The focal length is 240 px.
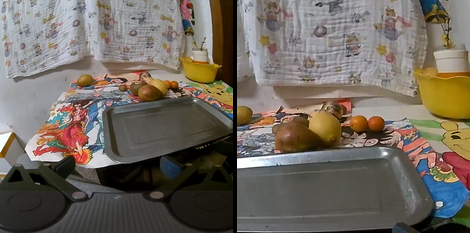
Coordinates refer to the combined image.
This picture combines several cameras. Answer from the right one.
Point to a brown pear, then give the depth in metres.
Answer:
(297, 138), 0.371 metres

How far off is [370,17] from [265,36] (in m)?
0.273

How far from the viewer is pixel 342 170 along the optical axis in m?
0.325

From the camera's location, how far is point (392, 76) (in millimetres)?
638

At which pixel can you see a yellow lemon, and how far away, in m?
[327,128], 0.405 m

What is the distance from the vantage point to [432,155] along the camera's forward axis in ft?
1.020

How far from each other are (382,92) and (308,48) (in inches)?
9.03

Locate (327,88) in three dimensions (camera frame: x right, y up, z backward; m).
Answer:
(-0.071, 0.078, -0.668)

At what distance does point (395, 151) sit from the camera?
34.3 centimetres

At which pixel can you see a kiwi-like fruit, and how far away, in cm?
[239, 114], 60.4 cm

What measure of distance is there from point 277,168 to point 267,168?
17 mm

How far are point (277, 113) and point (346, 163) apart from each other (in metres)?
0.410

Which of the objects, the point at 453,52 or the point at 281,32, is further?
the point at 281,32

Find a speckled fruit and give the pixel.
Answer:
(333, 109)

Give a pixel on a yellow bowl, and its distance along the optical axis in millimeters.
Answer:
[455, 94], 481 millimeters

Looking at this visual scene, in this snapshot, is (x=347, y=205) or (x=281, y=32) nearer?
(x=347, y=205)

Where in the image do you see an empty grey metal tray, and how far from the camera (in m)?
(297, 188), 0.281 m

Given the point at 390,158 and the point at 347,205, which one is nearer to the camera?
the point at 347,205

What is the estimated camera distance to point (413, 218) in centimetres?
18.0

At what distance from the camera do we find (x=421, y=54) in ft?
2.048

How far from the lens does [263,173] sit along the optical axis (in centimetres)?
33.0

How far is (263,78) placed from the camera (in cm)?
60.5

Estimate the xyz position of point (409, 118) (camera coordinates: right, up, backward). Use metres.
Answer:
(0.129, -0.002, -0.557)
